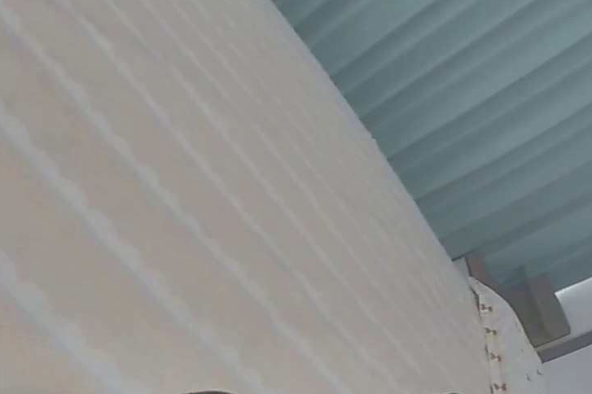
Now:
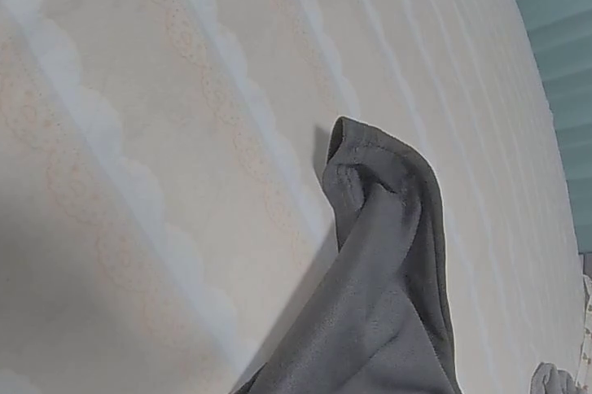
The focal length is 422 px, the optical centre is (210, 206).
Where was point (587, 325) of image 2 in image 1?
[485, 324]
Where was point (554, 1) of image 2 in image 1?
[353, 35]
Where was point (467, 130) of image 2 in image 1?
[203, 201]
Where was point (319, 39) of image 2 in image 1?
out of view
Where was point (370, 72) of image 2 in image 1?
out of view
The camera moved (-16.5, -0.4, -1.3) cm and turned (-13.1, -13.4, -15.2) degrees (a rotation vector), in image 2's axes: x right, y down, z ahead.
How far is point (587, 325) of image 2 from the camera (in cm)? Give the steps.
Same point in image 1: (485, 324)
Lens distortion: too large to triangulate
Depth by eye ≈ 98.1 cm
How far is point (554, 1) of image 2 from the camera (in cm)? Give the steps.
Same point in image 1: (353, 35)
Lens distortion: too large to triangulate
Depth by eye ≈ 101.6 cm
